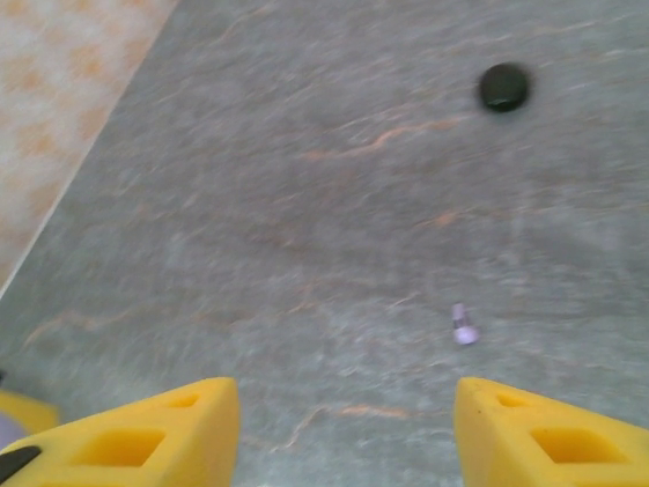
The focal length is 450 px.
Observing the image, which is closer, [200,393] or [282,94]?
[200,393]

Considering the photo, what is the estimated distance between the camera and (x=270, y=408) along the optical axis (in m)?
0.408

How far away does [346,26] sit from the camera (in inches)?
21.12

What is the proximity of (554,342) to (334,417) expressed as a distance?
0.603 feet

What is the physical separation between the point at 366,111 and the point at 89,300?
1.305 ft

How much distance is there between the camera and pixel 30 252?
2.121ft

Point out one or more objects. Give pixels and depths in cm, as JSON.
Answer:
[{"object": "table", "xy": [259, 185], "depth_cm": 50.6}, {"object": "lavender earbud", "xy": [464, 325], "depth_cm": 35.1}]

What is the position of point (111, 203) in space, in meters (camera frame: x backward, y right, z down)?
(-0.608, -0.282, -0.054)

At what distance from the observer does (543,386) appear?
32.2 cm

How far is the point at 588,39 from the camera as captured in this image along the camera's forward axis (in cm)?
39.7

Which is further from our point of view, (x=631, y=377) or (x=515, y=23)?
(x=515, y=23)

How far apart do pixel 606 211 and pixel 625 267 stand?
47 mm

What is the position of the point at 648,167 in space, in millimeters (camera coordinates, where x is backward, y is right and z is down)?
(-339, 254, -60)

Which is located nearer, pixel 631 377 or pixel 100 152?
pixel 631 377

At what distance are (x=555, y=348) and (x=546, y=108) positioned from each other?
212 millimetres

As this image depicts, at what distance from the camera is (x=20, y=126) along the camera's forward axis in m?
0.670

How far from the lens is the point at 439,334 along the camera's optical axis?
36.6 cm

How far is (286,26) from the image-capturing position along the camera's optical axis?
584 mm
